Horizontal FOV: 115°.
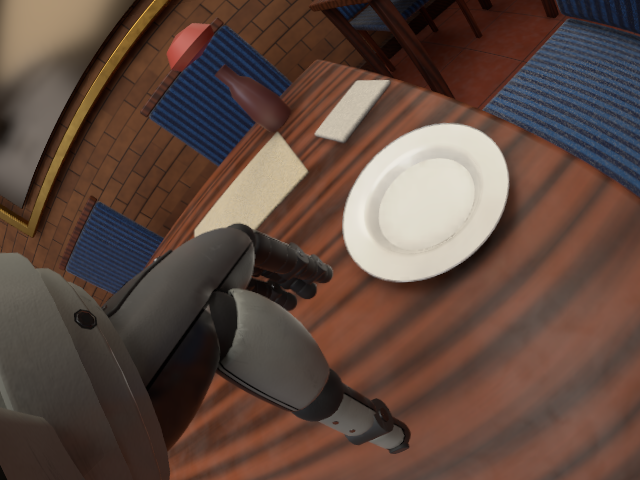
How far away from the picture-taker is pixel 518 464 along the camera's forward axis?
0.475 feet

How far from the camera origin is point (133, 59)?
1.540 meters

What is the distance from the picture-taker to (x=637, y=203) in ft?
0.513

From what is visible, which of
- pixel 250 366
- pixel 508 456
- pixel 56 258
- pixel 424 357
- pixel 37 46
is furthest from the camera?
pixel 56 258

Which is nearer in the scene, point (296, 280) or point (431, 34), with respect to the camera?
point (296, 280)

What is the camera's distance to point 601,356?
141 mm

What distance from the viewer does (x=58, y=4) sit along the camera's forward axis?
1067mm

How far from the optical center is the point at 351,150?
1.428 feet

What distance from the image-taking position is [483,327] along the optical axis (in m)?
0.213

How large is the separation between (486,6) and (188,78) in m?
1.933

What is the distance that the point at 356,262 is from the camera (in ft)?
0.998

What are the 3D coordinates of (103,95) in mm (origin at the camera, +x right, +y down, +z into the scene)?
(-1401, -935, 1587)

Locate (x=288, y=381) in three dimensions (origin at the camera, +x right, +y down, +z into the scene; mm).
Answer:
(-8, 37, 77)

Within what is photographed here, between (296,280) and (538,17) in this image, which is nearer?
(296,280)

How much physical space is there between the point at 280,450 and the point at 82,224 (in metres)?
1.774

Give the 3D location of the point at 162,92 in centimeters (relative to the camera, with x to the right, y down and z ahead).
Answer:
(-73.6, -68.9, 125.8)

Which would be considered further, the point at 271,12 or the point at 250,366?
the point at 271,12

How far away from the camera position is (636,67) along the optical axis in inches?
15.70

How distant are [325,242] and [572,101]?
0.658 m

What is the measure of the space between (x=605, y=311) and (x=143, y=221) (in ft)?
8.453

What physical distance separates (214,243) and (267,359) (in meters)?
0.039

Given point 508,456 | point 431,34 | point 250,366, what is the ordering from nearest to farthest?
1. point 250,366
2. point 508,456
3. point 431,34

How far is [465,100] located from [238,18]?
1442 mm
